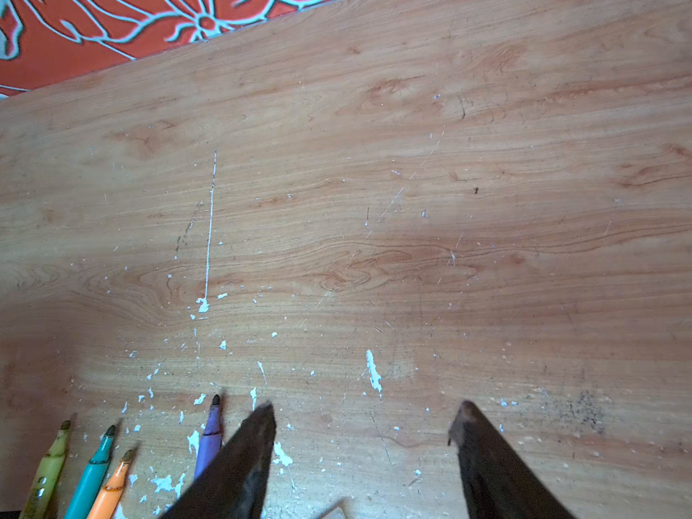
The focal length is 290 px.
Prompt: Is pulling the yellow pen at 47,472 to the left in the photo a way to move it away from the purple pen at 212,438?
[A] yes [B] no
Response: [A] yes

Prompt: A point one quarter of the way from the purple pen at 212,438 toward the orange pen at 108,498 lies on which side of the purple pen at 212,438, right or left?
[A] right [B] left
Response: [B] left

